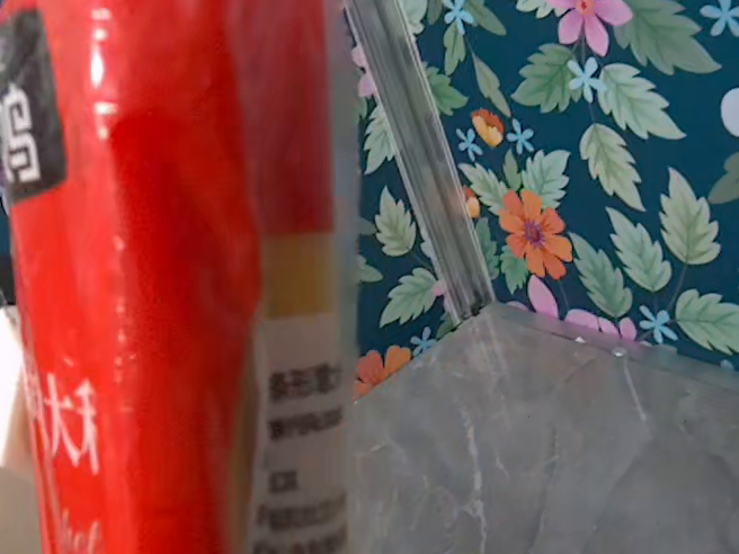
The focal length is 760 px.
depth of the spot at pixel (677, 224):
0.64 metres
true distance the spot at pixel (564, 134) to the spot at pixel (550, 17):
0.09 metres
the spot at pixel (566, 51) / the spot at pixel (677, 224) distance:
0.15 metres
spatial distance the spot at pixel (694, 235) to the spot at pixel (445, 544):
0.28 metres
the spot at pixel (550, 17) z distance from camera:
0.64 metres
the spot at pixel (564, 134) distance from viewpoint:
0.69 metres
